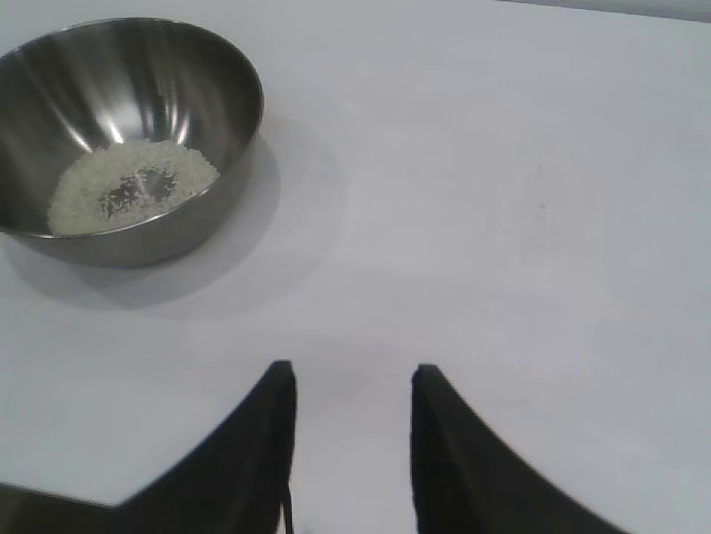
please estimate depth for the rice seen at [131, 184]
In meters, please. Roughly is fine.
~0.34 meters

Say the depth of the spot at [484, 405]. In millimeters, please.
~268 millimeters

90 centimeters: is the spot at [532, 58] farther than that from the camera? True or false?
False

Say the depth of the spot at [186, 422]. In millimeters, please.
~262 millimeters

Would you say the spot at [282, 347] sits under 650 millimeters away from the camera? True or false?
True

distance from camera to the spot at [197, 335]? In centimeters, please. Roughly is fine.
~29 centimeters

